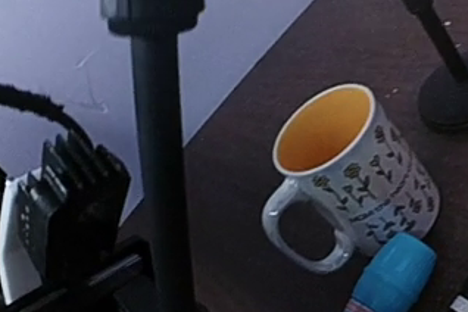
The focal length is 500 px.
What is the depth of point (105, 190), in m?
0.16
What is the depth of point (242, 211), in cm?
58.1
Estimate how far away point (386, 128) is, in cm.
34.3
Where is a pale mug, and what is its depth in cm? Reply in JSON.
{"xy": [345, 162], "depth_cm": 32.7}
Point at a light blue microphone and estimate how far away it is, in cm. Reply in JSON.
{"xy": [393, 280], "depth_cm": 33.6}
